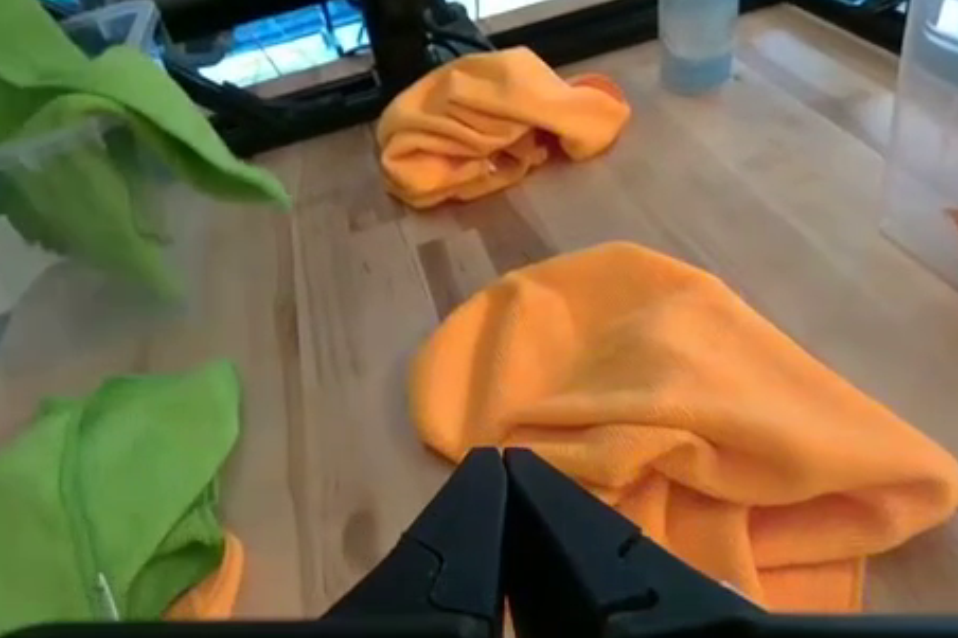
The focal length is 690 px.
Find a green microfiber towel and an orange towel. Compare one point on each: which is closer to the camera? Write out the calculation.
Green microfiber towel: at (75, 530), depth ≈ 28.8 cm
Orange towel: at (607, 365), depth ≈ 33.6 cm
Depths: 28.8 < 33.6
Closer: green microfiber towel
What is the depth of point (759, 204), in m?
0.437
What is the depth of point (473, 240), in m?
0.473
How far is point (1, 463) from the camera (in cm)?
31.0
